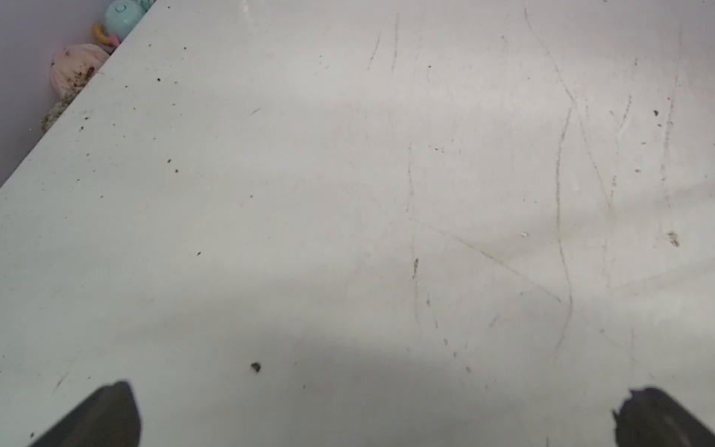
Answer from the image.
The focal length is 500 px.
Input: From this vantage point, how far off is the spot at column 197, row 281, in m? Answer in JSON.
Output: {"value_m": 0.211}
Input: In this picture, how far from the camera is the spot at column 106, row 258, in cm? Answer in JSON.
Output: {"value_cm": 22.4}
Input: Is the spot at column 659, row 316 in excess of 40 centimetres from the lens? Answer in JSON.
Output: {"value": false}
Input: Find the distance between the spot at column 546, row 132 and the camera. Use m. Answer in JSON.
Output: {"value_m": 0.218}
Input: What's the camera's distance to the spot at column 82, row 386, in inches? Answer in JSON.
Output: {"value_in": 7.7}
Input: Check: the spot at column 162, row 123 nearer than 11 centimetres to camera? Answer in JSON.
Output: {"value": false}
